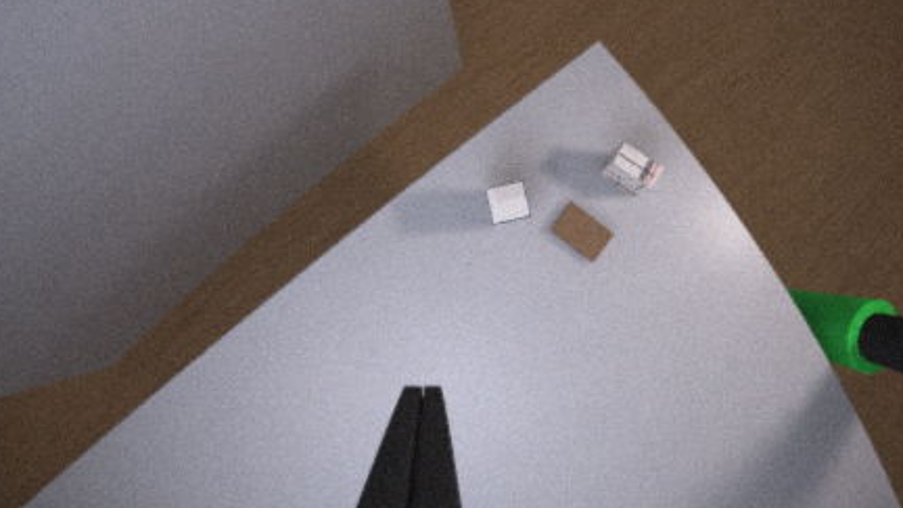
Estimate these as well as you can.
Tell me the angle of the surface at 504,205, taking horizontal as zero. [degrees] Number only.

0

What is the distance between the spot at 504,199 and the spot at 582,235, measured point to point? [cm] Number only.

11.0

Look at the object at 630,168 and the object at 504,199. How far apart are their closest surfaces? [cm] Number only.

8.6

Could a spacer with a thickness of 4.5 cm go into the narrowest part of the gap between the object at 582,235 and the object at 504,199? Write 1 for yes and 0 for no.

0

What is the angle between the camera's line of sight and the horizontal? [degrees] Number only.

85

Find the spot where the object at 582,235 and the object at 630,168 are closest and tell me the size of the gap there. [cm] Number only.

4.3

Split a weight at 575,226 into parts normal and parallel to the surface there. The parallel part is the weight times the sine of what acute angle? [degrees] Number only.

0

